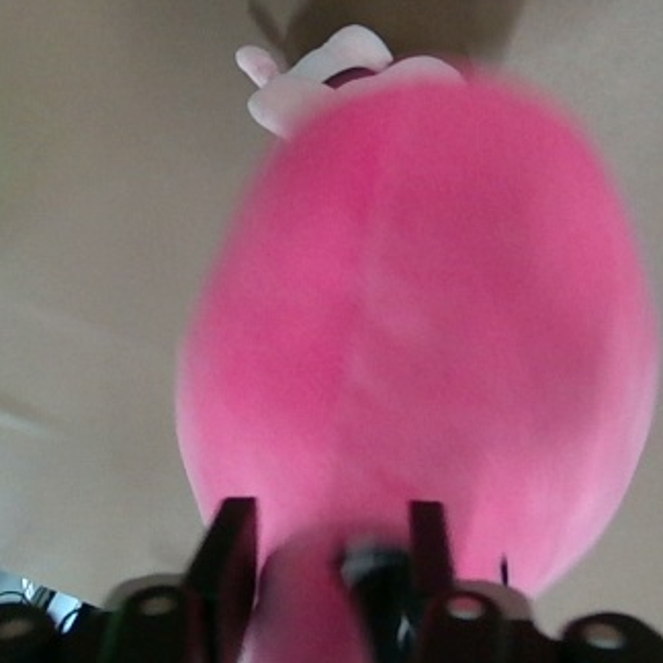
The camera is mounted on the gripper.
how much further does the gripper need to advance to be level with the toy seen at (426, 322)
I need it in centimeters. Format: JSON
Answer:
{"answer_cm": 2.3}
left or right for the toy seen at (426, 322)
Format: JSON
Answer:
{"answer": "right"}
